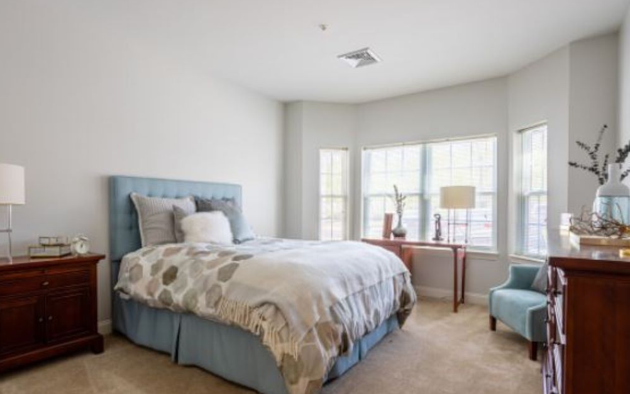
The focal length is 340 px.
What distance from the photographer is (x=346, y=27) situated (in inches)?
118

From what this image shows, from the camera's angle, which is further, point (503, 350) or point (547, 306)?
point (503, 350)

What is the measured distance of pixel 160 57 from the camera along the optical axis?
3.53 meters

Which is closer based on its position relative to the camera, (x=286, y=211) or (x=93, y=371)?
(x=93, y=371)

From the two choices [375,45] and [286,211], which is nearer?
[375,45]

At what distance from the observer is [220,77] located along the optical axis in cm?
416

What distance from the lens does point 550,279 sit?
1.75 meters

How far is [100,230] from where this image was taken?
3083 millimetres

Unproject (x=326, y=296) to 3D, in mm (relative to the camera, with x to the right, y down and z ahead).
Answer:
(70, 592, 2048)

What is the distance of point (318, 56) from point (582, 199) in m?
2.87

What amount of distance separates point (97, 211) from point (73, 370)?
1.29 meters

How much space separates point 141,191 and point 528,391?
11.4ft

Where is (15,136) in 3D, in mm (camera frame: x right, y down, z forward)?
(-2238, -453, 2575)

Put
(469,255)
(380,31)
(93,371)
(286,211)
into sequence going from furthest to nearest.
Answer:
(286,211) > (469,255) > (380,31) > (93,371)

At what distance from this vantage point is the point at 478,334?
10.4 ft

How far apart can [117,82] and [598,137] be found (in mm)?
4402

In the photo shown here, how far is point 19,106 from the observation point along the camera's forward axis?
8.52 feet

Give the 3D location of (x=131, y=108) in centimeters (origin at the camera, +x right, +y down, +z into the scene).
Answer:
(-176, -85, 330)

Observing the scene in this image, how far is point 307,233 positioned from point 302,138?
1.39 m

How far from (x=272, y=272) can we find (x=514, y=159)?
3349 mm

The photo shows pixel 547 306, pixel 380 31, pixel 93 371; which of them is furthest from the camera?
pixel 380 31

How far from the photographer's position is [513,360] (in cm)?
263

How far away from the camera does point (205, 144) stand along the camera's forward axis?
13.2 ft
